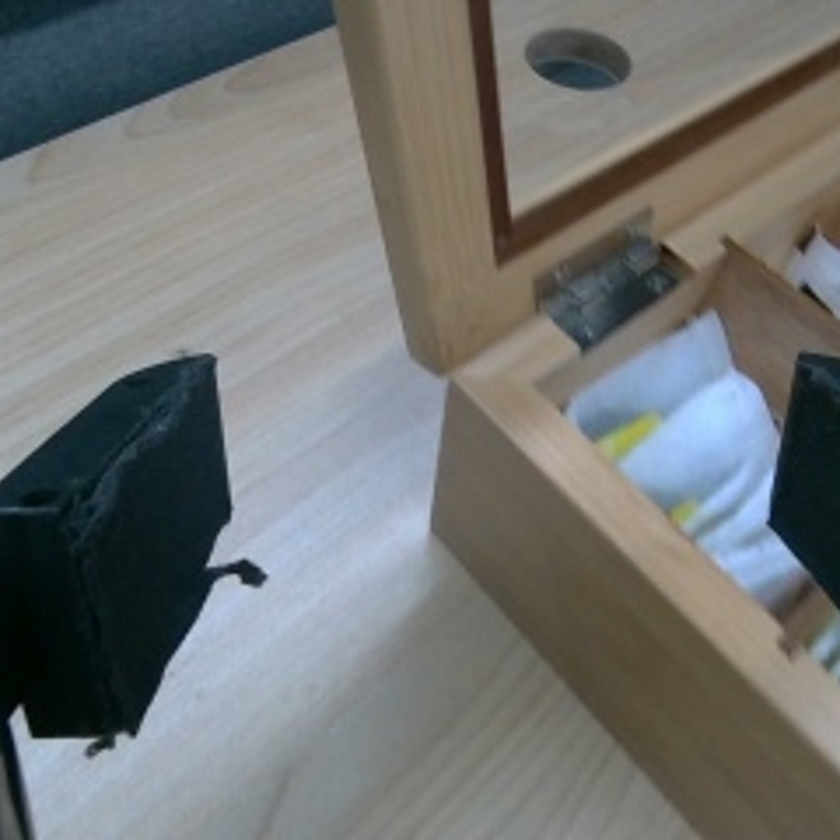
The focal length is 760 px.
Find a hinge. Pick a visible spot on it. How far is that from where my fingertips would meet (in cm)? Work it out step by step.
Where the fingertips would meet: at (484, 387), depth: about 10.8 cm
Hinge: at (603, 288), depth: about 17.4 cm
Ahead = object depth - fingertip depth = 17.4 - 10.8 = 6.6 cm
Right of the fingertips: about 3.0 cm
Down from the fingertips: about -2.5 cm
Total distance = sqrt(ahead^2 + right^2 + down^2) = sqrt(6.6^2 + 3.0^2 + (-2.5)^2) = 7.7 cm
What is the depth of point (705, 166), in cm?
18.4
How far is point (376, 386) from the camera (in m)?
0.243
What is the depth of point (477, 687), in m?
0.195
